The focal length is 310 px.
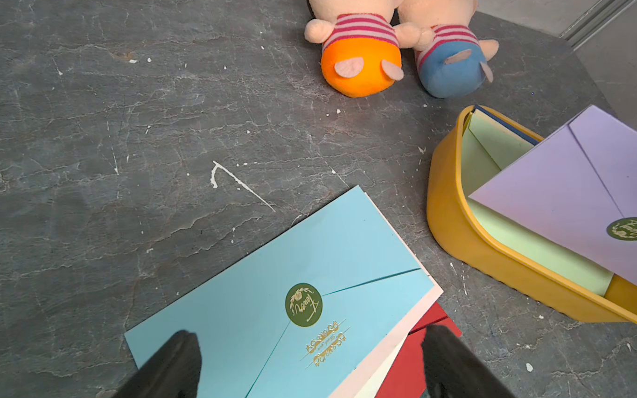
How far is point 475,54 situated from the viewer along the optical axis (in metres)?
0.38

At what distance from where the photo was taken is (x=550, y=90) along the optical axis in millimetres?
564

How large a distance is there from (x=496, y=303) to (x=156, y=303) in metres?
0.31

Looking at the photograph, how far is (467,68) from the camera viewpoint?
0.37m

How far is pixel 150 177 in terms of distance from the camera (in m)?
0.25

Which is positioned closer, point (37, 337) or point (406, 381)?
point (37, 337)

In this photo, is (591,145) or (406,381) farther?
(406,381)

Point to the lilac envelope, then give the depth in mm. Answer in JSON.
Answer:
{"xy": [582, 194], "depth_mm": 258}

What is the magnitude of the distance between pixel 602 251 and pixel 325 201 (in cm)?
25.3

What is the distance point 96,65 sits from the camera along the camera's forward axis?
27.4cm

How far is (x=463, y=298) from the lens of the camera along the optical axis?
0.32 meters

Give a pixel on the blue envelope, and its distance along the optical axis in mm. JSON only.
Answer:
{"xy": [252, 316], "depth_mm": 239}

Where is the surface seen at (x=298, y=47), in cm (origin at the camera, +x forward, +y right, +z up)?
(37.6, -2.6, 17.7)

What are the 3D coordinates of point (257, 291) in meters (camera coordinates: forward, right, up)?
(0.246, -0.048, -0.066)

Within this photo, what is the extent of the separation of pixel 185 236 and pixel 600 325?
1.442ft

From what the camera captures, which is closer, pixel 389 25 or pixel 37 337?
pixel 37 337

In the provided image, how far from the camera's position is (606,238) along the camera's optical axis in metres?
0.28

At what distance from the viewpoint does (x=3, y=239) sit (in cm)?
20.4
